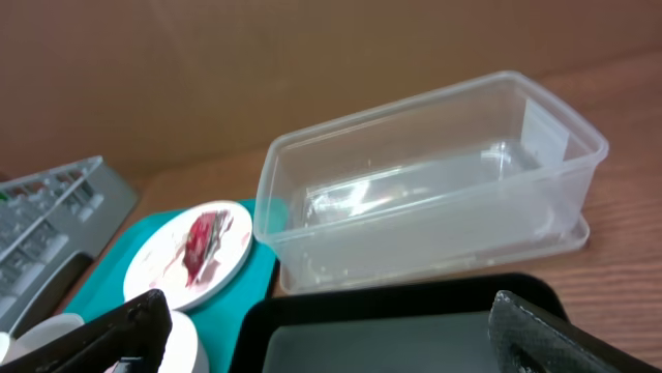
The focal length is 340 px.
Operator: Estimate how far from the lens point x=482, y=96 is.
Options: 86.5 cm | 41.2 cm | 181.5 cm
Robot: 41.2 cm
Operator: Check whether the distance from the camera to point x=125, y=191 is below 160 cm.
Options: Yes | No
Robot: Yes
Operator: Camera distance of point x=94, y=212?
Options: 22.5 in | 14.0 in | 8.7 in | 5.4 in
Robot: 22.5 in
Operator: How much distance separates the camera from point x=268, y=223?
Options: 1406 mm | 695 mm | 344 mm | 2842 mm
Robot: 344 mm
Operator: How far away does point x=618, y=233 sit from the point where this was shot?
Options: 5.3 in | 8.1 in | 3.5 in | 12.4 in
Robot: 12.4 in
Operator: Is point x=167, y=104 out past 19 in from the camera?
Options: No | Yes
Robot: Yes
